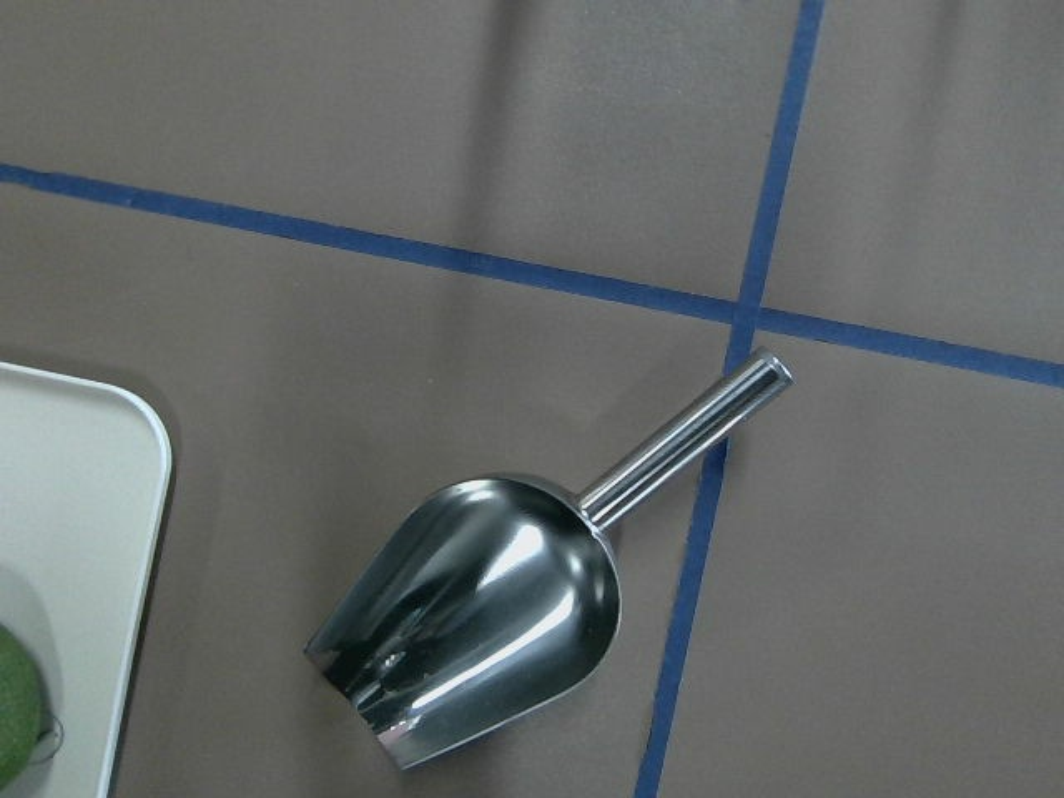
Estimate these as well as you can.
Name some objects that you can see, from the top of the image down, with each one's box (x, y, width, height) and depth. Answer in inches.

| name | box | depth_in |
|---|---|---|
| metal scoop | [306, 349, 485, 419] | 12.9 |
| white tray | [0, 362, 171, 436] | 13.9 |
| green round object | [0, 625, 42, 165] | 13.1 |

